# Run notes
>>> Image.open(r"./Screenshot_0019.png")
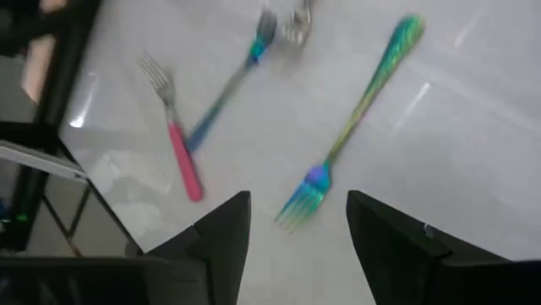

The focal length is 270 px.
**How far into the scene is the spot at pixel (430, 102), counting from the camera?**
20.5 centimeters

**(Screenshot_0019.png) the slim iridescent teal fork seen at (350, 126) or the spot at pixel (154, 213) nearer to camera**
The slim iridescent teal fork seen at (350, 126)

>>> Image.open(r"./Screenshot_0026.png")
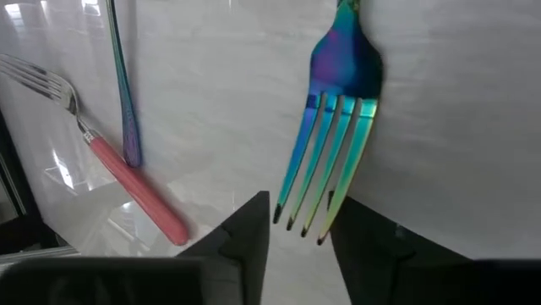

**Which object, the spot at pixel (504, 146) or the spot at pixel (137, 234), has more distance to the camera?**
The spot at pixel (137, 234)

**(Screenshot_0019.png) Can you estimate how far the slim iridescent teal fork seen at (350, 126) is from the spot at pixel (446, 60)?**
8.4 centimeters

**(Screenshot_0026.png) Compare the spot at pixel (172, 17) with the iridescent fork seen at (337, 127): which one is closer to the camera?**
The iridescent fork seen at (337, 127)

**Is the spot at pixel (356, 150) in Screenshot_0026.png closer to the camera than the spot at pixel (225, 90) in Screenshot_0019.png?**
Yes

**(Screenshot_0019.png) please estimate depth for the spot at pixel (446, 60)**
19.9 centimeters

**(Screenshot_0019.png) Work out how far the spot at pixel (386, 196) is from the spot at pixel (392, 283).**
16.1 centimeters

